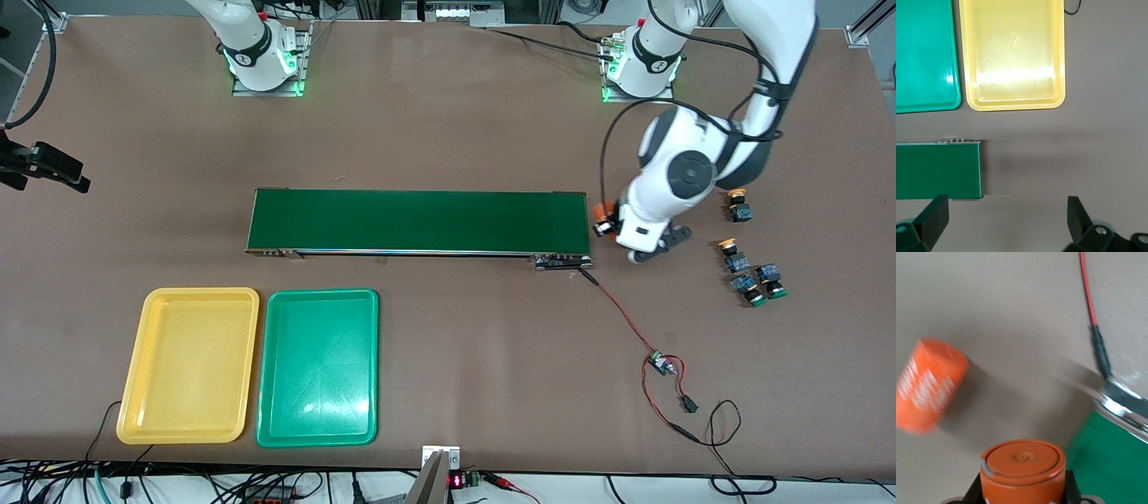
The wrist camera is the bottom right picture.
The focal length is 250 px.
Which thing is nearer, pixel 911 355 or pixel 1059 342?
pixel 1059 342

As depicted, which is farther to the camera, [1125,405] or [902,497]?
[902,497]

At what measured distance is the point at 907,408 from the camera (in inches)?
9.08

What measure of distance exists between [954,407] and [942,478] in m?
0.093

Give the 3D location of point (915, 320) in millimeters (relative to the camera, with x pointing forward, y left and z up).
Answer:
(259, 107, 58)

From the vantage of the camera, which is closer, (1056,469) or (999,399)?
(1056,469)

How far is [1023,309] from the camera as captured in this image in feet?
0.781

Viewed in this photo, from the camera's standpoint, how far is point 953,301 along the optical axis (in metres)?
0.248

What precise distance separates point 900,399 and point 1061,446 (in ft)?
0.539

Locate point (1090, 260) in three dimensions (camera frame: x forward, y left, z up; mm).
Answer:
(219, -61, 105)

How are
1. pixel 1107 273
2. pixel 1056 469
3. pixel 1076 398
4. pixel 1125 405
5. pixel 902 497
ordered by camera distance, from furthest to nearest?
1. pixel 902 497
2. pixel 1076 398
3. pixel 1107 273
4. pixel 1125 405
5. pixel 1056 469

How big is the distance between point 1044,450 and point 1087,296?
152 mm

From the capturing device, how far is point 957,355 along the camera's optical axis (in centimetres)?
24.4

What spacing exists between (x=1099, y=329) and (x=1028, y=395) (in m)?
0.096

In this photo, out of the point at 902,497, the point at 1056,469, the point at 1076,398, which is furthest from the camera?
the point at 902,497

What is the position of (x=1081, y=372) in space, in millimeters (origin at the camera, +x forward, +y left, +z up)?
(240, -59, 6)

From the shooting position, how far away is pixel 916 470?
29.7 cm

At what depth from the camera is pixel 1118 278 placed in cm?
21.8

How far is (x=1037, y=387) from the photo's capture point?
0.251m

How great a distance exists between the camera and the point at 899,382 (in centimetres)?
27.6

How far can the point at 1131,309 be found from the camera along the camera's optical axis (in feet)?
0.725

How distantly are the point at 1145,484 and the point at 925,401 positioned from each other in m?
0.200

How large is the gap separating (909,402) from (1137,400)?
194 millimetres
